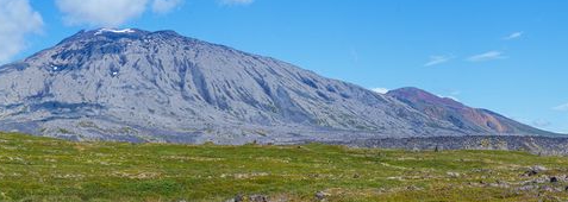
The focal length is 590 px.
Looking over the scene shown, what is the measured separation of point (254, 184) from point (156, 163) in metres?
25.6

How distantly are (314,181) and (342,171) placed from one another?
1526 centimetres

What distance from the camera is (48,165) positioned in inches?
2657

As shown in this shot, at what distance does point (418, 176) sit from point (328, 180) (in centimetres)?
1323

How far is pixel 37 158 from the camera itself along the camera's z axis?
246 ft

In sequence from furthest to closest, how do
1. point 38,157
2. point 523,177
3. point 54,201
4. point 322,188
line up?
point 38,157 > point 523,177 > point 322,188 > point 54,201

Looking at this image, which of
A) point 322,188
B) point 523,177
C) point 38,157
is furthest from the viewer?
point 38,157

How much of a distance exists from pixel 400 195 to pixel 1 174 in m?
38.2

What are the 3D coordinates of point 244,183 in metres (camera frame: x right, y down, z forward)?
(-3.90, 8.07, 58.24)

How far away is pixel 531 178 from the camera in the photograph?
201ft

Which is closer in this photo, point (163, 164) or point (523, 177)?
point (523, 177)

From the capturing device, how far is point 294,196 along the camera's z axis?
1724 inches

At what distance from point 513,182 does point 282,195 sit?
24.0 m

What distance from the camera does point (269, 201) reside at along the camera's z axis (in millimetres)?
40851

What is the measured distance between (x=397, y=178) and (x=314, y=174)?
9.64m

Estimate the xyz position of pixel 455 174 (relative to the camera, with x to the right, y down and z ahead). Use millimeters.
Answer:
(21097, 8978, 74110)

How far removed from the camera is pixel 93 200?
4562 cm

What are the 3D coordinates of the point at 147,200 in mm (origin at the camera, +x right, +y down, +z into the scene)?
(-11159, 8048, 48097)

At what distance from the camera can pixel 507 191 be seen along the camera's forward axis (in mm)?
43763

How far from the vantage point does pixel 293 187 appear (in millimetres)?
55280

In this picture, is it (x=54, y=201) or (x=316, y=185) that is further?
(x=316, y=185)

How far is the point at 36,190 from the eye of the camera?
159ft

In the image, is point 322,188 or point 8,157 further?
point 8,157
